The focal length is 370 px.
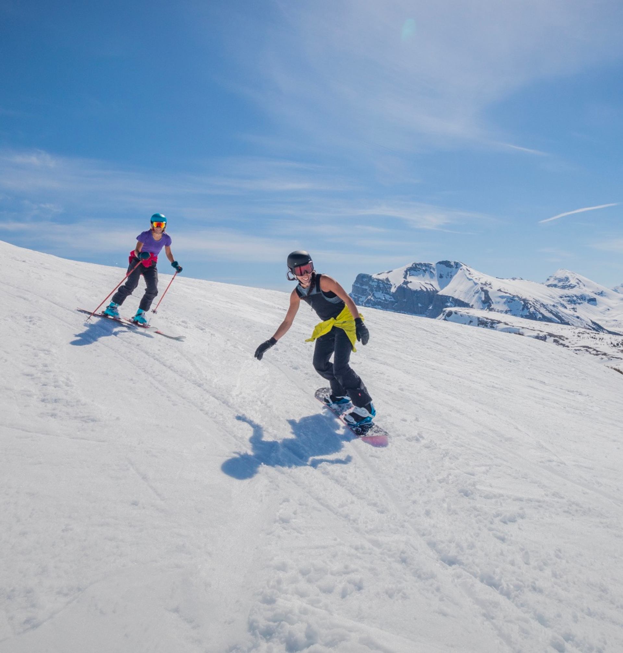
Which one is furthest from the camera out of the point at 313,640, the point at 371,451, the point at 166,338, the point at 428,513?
the point at 166,338

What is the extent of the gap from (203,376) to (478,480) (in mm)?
4366

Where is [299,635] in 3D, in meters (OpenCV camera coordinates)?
(-0.08, 1.90, 2.29)

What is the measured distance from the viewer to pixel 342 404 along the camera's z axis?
6262mm

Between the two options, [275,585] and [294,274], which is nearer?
[275,585]

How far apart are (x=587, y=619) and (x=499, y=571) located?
572 mm

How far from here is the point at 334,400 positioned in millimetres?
6285

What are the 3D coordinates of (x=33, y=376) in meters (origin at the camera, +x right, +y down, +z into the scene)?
(-3.58, 0.65, 4.77)

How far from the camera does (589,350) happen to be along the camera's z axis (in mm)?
34219

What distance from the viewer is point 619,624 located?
259cm

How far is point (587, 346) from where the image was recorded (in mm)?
39750

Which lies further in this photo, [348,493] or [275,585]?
[348,493]

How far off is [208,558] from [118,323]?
6.60 meters

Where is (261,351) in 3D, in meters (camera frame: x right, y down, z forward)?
(-0.80, 0.40, 5.90)

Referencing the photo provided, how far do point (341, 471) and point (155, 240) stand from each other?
719 centimetres

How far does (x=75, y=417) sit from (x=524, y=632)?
4.53 m

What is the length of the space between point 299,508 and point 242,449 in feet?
3.86

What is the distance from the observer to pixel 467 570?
2.99 metres

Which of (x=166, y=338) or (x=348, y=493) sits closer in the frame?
(x=348, y=493)

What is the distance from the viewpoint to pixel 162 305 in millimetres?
10961

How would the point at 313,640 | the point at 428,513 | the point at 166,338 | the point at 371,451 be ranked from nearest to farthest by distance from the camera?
the point at 313,640, the point at 428,513, the point at 371,451, the point at 166,338

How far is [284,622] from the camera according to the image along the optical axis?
2365 millimetres

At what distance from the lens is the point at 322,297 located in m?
5.84
